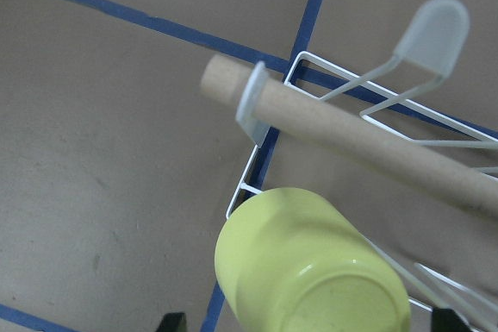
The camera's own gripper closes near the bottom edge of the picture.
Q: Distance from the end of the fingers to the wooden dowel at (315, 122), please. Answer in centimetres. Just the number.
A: 8.3
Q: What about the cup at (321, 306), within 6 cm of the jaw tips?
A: yes
